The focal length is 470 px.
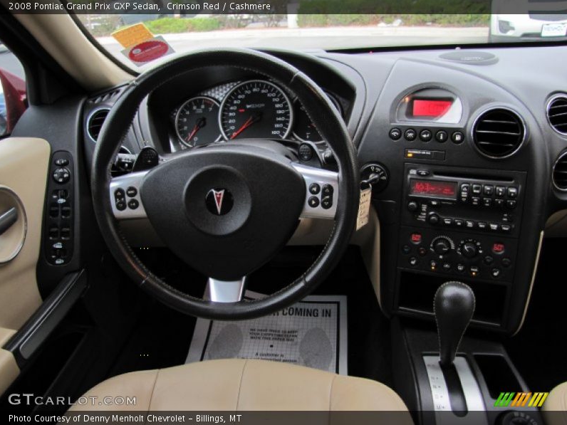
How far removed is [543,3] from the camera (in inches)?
54.7

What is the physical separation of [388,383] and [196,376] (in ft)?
2.64

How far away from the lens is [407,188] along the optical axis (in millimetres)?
1274

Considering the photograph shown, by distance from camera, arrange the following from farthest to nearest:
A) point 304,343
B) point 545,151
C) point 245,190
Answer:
1. point 304,343
2. point 545,151
3. point 245,190

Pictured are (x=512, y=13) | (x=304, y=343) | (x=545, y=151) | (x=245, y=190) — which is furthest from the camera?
(x=304, y=343)

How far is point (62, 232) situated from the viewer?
138cm

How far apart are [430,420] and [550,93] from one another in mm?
896

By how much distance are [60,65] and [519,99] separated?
130cm

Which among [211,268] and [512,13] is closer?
[211,268]

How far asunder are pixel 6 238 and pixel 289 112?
83cm

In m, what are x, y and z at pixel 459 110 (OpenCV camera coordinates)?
(0.46, -0.27, 1.23)

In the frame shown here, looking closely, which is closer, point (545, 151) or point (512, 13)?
point (545, 151)

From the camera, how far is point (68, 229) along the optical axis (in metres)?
1.38

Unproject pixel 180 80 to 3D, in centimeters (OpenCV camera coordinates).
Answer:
(-29, -38, 134)

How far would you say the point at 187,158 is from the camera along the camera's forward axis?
100cm

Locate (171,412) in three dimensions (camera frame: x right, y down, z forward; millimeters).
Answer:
(-248, 443, 1043)

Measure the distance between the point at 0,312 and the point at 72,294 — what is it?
8.2 inches

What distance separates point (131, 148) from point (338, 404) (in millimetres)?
908

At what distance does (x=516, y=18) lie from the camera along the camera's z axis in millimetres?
1416

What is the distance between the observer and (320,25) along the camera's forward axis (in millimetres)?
1441

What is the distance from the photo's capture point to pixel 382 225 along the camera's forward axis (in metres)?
1.35

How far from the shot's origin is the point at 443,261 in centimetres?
130
